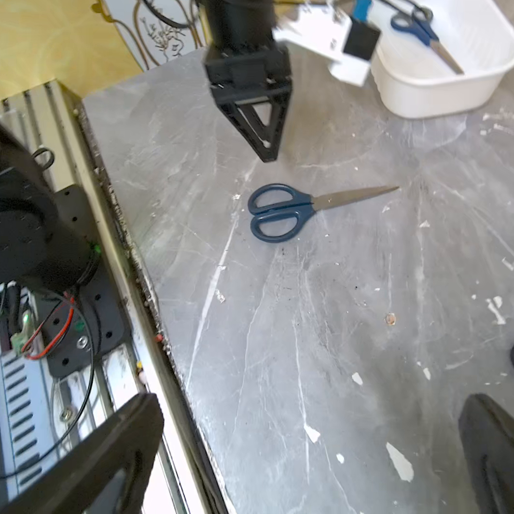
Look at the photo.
To grasp the white storage box at (x=421, y=88), the jaws have to slide right.
Along the camera's viewing axis, the white storage box at (x=421, y=88) is 37 centimetres out.
